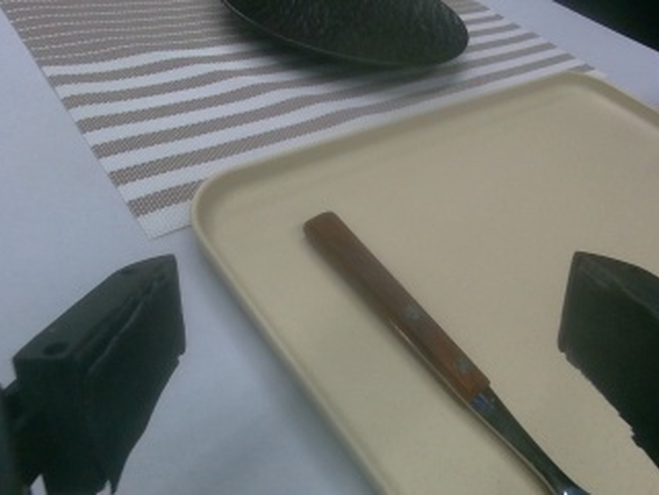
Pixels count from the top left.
What's the difference between how far point (532, 126) is and how far point (227, 201) is from the camera in centimeters? A rough figure will do.
Answer: 11 cm.
the depth at the fork at (406, 314) in centimeters? A rough figure will do.
Answer: 18 cm.
how far between the fork at (406, 314) and point (256, 392)
Use centimeters. A rough figure will do.
Answer: 6 cm.
How far away from the viewer does point (213, 361) sit in centimeters? A rough figure will do.
Answer: 16 cm.
Tell me the distance from the viewpoint to point (256, 392). Use centimeters. A rough figure will do.
Answer: 15 cm.
depth from camera for point (608, 159)
Use centimeters. A rough figure will do.
Answer: 31 cm.
please estimate depth for point (311, 347)
Use centimeters. A rough figure will do.
Answer: 17 cm.
